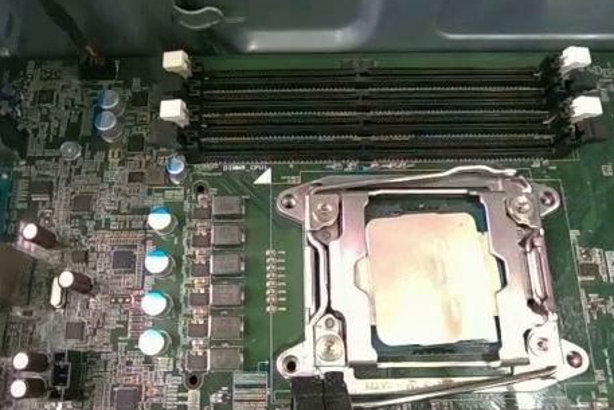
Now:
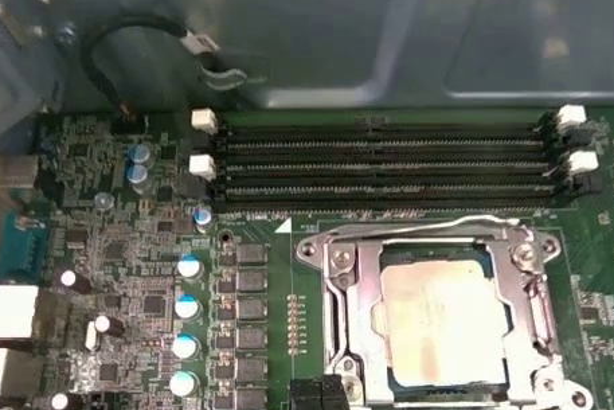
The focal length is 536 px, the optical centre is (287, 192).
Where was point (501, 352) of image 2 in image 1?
[494, 310]
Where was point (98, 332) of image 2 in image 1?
[63, 288]
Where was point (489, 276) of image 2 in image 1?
[482, 229]
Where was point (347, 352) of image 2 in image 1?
[328, 310]
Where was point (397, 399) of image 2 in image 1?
[380, 359]
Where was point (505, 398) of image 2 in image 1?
[496, 358]
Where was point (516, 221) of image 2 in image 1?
[513, 171]
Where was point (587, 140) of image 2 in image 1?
[592, 84]
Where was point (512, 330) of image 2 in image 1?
[506, 286]
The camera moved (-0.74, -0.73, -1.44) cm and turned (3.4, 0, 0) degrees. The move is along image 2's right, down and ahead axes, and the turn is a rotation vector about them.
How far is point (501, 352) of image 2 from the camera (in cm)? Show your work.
Same point in image 1: (494, 310)
Lens distortion: small
With the camera's turn undone = (494, 310) rotated by (-3.4, 0, 0) degrees = (497, 344)
Disparity in y = 344 − 352 = -8 px, too small to triangulate
Depth ≈ 18.6 cm
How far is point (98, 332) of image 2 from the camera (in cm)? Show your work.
Same point in image 1: (63, 288)
Lens distortion: small
With the camera's turn undone = (63, 288) rotated by (-3.4, 0, 0) degrees = (60, 321)
Disparity in x = 60 − 98 = -38 px
Pixels from centre = 60 − 287 = -227 px
Depth = (focal length × move right − pixels from centre × move ahead) / disparity = (536 × (-0.74) − (-227) × (-1.44)) / (-38) = (-396.64 − 326.88) / (-38) = -723.52 / (-38) = 19.0 cm
